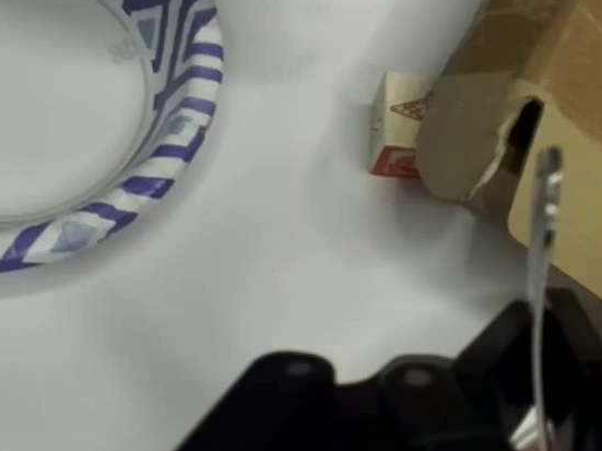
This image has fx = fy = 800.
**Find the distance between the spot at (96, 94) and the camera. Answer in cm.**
Roughly 30.6 cm

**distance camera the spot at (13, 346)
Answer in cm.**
Roughly 27.7 cm

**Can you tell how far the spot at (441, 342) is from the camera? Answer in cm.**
Roughly 29.4 cm

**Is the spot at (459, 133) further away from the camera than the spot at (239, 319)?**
No

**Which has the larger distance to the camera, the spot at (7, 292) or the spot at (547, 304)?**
The spot at (7, 292)

